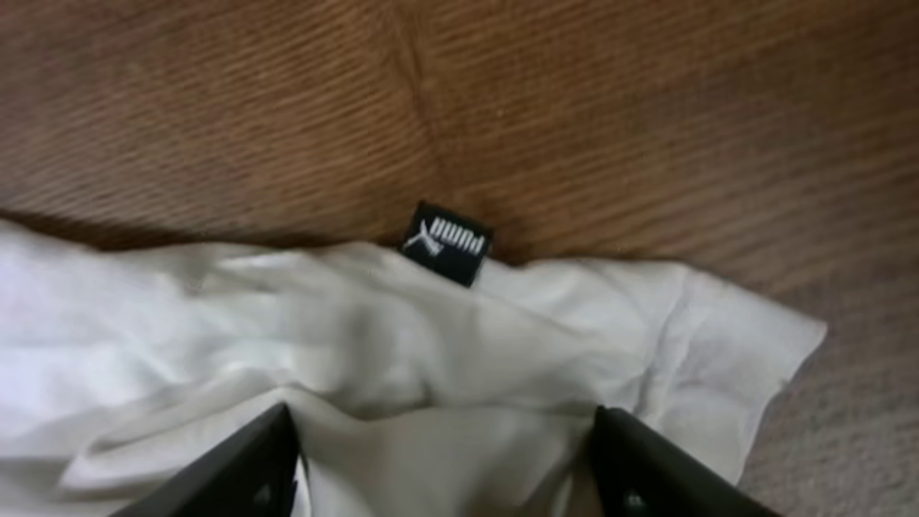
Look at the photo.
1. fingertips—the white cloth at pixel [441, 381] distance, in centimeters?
1.0 centimeters
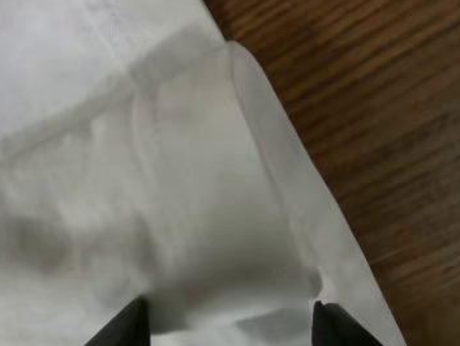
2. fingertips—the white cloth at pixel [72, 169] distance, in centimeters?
5.6 centimeters
